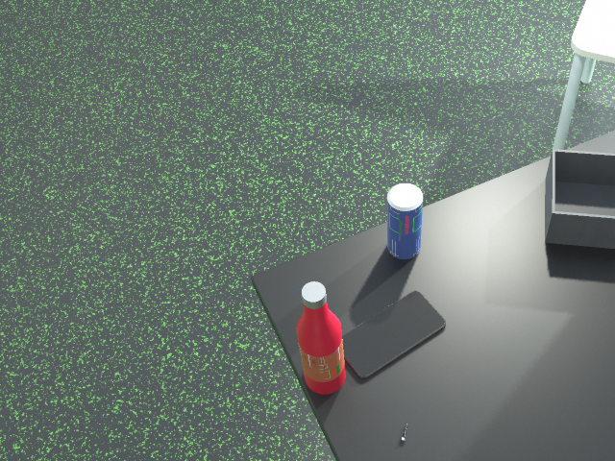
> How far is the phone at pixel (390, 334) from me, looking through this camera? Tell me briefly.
The phone at pixel (390, 334) sits about 4.1 feet away.
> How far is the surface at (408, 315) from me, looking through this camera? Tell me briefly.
The depth is 4.2 feet.
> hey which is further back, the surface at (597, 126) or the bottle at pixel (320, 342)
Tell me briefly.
Probably the surface at (597, 126).
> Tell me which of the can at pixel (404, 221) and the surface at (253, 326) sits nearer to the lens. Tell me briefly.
Going with the can at pixel (404, 221).
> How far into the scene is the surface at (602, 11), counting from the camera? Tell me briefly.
Roughly 6.5 feet.
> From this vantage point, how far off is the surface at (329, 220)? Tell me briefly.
7.4 feet from the camera.
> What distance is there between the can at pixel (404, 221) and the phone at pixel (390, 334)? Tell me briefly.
It comes to 0.6 feet.
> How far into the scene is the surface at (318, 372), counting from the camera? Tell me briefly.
Around 3.8 feet.
